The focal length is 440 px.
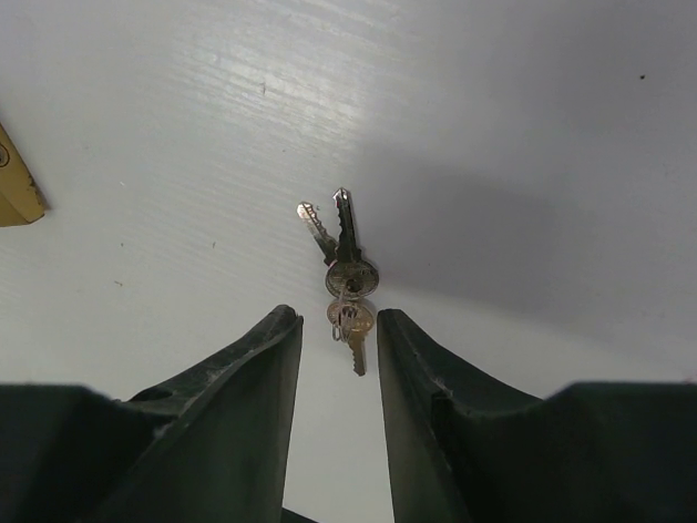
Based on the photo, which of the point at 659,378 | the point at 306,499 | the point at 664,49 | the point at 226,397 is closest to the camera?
the point at 226,397

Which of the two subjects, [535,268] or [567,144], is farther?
[535,268]

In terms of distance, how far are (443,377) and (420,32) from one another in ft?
0.30

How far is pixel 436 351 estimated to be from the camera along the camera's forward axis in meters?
0.10

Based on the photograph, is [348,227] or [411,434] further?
[348,227]

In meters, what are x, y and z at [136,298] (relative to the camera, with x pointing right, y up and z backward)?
(-0.102, -0.018, -0.208)

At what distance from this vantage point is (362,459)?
23.8 centimetres

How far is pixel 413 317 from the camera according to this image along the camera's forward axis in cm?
17.5

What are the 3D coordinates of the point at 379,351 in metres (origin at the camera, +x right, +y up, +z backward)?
(0.010, -0.029, -0.143)

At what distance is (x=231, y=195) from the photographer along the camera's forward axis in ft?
0.53

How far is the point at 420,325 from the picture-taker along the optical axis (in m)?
0.18

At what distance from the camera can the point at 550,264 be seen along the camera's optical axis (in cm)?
14.9

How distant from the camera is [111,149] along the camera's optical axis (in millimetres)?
164

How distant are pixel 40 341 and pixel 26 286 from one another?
0.144ft

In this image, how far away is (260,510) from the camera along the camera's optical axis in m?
0.08

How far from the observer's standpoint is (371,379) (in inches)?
7.92

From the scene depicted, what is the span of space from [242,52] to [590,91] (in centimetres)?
10.2

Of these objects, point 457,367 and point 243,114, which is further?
point 243,114

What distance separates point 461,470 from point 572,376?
0.461 feet

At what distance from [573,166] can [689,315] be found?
7.0 centimetres

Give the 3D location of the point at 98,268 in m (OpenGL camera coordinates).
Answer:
(-0.118, -0.003, -0.203)

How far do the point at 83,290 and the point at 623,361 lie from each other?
24.2 cm

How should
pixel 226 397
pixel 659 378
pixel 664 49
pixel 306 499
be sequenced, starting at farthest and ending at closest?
1. pixel 306 499
2. pixel 659 378
3. pixel 664 49
4. pixel 226 397
